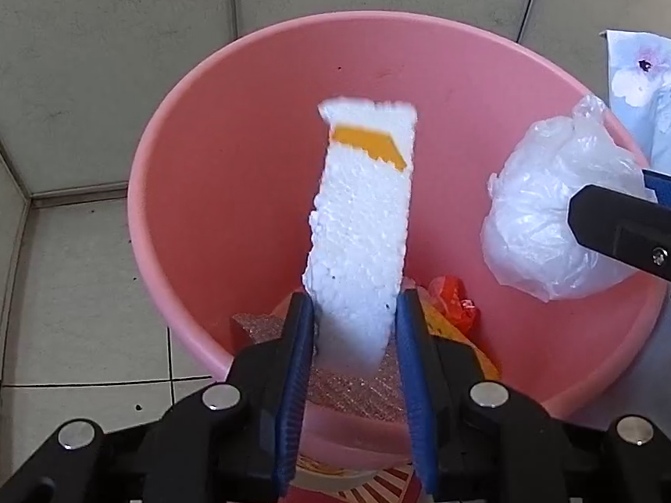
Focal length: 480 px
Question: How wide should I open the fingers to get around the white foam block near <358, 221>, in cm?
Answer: 2.6 centimetres

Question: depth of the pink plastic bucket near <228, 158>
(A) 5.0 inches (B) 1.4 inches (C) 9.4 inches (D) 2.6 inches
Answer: C

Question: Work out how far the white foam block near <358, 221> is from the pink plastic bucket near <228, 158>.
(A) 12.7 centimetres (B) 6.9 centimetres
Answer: A

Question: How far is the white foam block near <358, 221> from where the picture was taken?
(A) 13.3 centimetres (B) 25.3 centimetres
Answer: A

